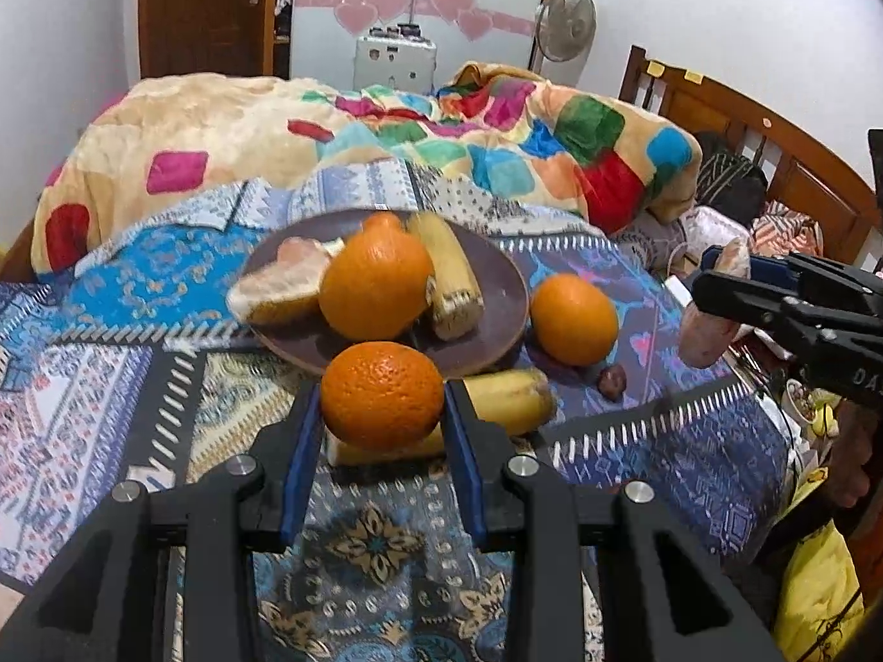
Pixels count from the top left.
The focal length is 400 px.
(1) gripper aperture needed for the big orange @ <380, 388>?
Solution: 3.4 centimetres.
(2) Could you estimate how far the brown plate is from the camera?
Solution: 22.1 centimetres.
(3) Of the two, the cut yellow stalk @ <455, 296> and the patterned cloth @ <530, 139>, which is closest to the camera?
Solution: The cut yellow stalk.
(4) Find the distance between the big orange @ <380, 388> and the camera.
Solution: 10.1 centimetres.
(5) how far between the big orange @ <380, 388> and the patterned cloth @ <530, 139>
Solution: 83.1 centimetres.
